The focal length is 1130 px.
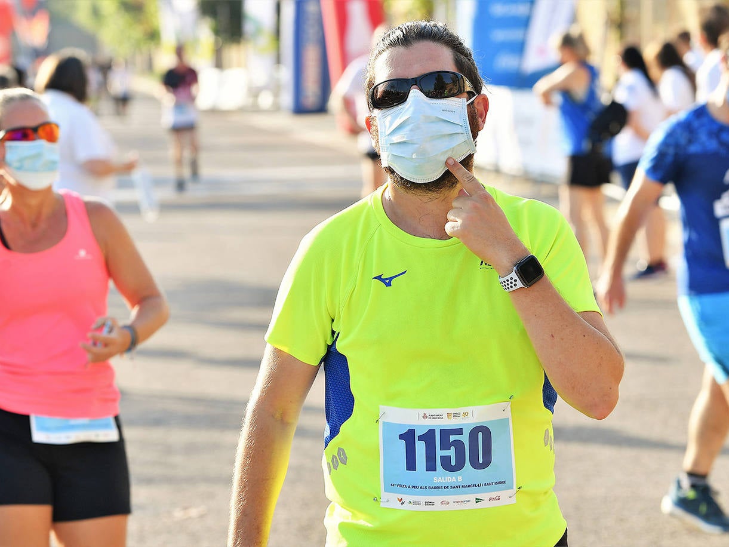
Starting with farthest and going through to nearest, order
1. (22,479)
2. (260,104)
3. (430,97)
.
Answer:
(260,104) > (22,479) > (430,97)

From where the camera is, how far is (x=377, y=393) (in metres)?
2.41

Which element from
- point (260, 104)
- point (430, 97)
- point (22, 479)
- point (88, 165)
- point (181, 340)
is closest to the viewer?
point (430, 97)

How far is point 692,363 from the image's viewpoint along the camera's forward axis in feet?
24.4

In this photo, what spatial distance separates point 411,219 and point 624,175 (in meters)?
8.53

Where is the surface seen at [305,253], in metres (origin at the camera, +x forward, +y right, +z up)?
(2.50, -0.13, 0.04)

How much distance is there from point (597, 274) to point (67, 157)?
5.31 m

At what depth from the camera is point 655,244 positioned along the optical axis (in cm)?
1001

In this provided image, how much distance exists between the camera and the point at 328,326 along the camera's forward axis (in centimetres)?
246

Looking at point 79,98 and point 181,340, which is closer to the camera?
point 79,98

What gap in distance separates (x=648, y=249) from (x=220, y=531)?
6.21 meters

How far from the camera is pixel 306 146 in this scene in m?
27.2

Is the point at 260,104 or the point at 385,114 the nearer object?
the point at 385,114

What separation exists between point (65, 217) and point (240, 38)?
5409cm

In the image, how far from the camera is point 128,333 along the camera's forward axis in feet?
12.0

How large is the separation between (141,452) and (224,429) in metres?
0.53

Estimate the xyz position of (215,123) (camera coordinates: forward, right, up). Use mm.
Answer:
(37721, -4957, 4987)

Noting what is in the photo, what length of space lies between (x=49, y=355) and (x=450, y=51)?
1743mm

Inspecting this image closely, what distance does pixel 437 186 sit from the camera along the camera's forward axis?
2407mm

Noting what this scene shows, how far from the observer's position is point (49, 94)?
269 inches

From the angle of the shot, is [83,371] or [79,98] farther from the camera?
[79,98]

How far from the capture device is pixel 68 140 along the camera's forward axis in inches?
262

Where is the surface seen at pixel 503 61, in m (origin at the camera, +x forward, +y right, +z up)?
(15.78, 1.94, 2.95)
